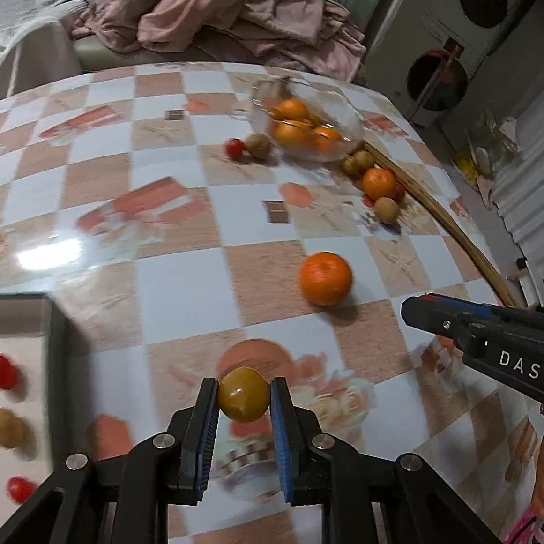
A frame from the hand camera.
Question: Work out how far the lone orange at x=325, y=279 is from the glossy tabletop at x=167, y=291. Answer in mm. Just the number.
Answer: 106

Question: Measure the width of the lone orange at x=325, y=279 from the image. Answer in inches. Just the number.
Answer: 1.5

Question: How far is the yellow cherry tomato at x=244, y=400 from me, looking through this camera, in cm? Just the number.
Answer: 10.9

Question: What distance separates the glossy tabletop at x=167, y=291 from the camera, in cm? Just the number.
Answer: 19.1

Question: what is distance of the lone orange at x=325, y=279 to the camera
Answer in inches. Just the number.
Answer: 7.3

